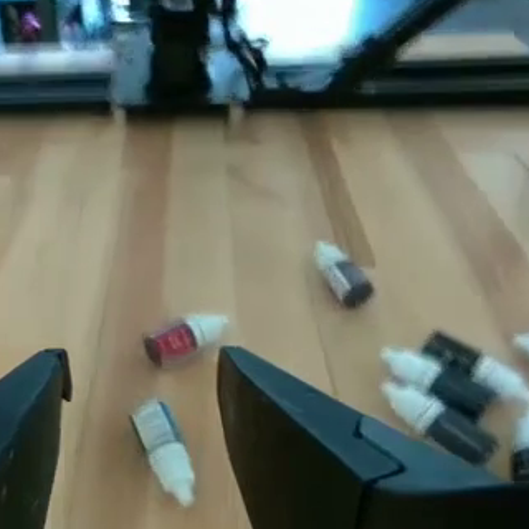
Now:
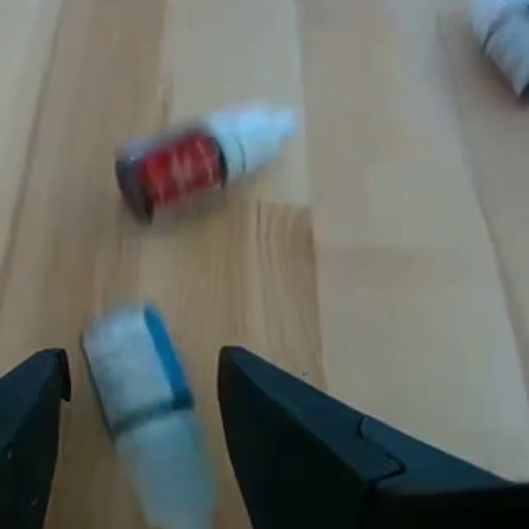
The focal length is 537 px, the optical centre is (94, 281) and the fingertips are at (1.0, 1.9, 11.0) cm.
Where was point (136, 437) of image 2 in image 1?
[157, 453]
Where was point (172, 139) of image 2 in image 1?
[170, 327]
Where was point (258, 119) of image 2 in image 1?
[211, 319]
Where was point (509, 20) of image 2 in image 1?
[331, 268]
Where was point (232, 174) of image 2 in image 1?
[198, 345]
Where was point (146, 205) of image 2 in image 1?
[158, 358]
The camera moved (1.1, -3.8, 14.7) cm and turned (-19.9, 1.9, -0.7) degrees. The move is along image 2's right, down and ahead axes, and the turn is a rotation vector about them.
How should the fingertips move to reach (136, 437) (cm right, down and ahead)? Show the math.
In image 1: (157, 453)
Lens distortion: small
Corrected for the turn = (157, 453) rotated by (19.9, -1.9, 0.7) degrees = (135, 261)
Parallax in y = 261 − 437 = -176 px
Pixels from centre = 261 − 281 = -20 px
Depth = (focal length × move down − pixels from centre × move ahead) / parallax = (537 × (-3.8) − (-20) × 14.7) / (-176) = (-2040.6 − (-294)) / (-176) = -1746.6 / (-176) = 9.9 cm
Right of the camera = (x − centre x) × depth / focal length = (136 − 94) × 9.9 / 537 = 0.8 cm
Down from the camera = (y − centre y) × depth / focal length = (437 − 281) × 9.9 / 537 = 2.9 cm
From the fingertips = (right, down, depth) − fingertips = (0.8, 2.9, 9.9) − (1.0, 1.9, 11.0) = (-0.2, 1.0, -1.1) cm
Between the fingers? yes
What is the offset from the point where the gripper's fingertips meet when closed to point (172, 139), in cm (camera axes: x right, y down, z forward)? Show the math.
In image 1: (170, 327)
Lens distortion: small, but the parallax is too slight for a reliable depth
Depth ≈ 13.2 cm
Right of the camera = (x − centre x) × depth / focal length = (172 − 94) × 13.2 / 537 = 1.9 cm
Down from the camera = (y − centre y) × depth / focal length = (139 − 281) × 13.2 / 537 = -3.5 cm
From the fingertips = (right, down, depth) − fingertips = (1.9, -3.5, 13.2) − (1.0, 1.9, 11.0) = (0.9, -5.4, 2.2) cm
Between the fingers? no
